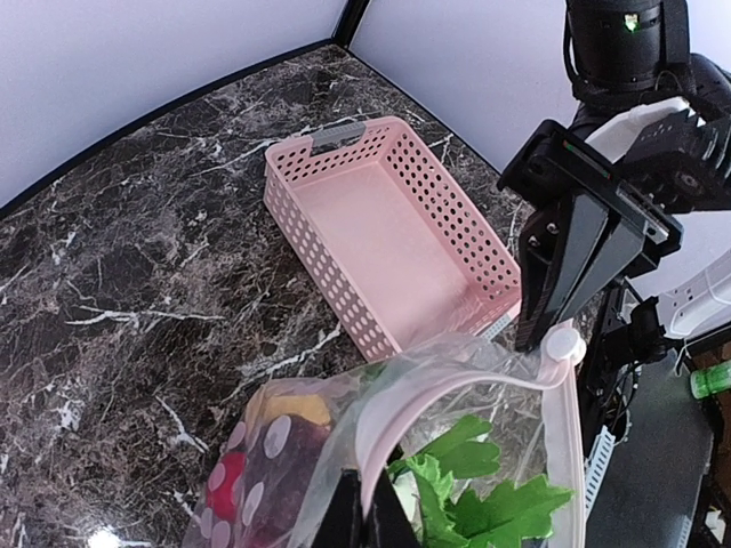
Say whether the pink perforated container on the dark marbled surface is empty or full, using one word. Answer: Empty
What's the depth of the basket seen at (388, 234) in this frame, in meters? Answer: 0.501 meters
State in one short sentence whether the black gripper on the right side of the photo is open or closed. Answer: The gripper is closed, pinching the edge of the bag.
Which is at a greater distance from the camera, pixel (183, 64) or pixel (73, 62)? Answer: Pixel (183, 64)
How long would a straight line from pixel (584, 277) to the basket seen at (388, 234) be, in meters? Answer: 0.353 meters
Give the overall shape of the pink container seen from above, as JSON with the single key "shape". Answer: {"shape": "rectangular"}
